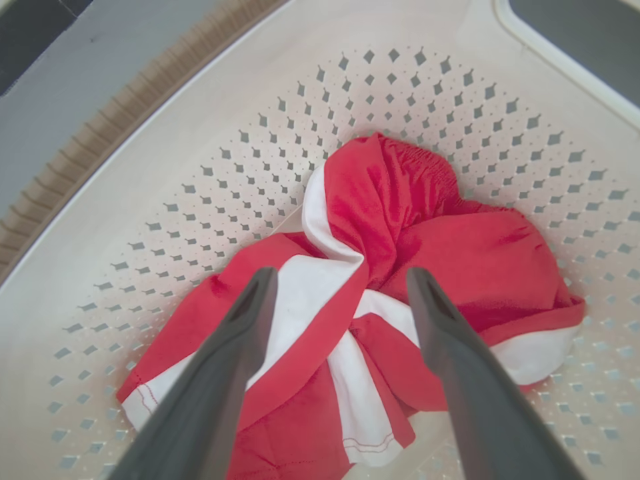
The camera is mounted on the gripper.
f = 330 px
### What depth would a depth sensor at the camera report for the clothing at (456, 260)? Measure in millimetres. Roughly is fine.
169

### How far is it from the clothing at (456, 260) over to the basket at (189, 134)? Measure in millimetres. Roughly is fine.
145

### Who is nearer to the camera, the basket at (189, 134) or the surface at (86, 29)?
basket at (189, 134)

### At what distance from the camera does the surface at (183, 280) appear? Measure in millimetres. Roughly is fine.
228

